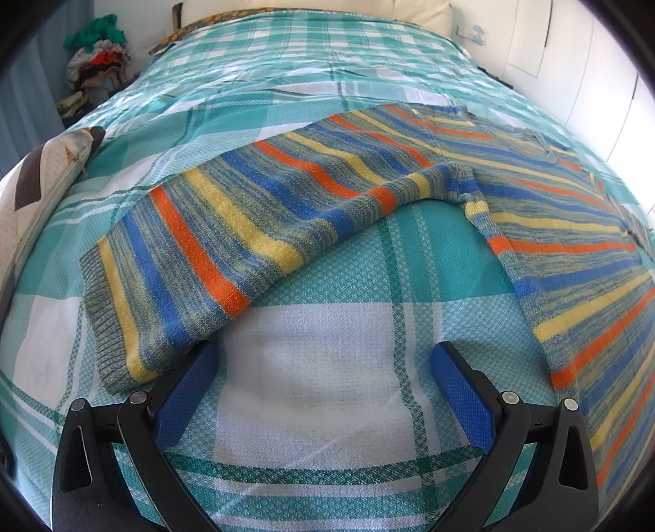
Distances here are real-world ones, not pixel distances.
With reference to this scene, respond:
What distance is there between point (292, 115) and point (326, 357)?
21.1 centimetres

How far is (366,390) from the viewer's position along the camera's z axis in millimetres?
79

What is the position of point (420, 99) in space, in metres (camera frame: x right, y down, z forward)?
(0.125, -0.226, 0.256)

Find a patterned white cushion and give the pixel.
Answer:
(37,192)

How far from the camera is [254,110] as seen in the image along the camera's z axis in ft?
0.694

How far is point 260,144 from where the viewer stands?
159 mm

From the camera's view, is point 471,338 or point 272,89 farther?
point 272,89

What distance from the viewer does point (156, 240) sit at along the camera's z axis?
0.360 ft

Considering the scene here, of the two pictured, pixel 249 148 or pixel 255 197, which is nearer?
pixel 255 197

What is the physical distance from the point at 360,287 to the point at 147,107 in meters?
0.467

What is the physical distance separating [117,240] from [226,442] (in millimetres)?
127

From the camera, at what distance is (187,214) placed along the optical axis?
0.387ft

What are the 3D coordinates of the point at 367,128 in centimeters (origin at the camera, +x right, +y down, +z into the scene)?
(3.7, -12.1, 18.7)

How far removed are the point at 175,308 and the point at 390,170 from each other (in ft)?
0.484

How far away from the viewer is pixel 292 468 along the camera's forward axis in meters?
0.064

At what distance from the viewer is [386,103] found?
232 millimetres

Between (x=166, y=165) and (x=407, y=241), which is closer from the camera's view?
(x=407, y=241)

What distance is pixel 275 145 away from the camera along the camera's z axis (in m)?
0.160
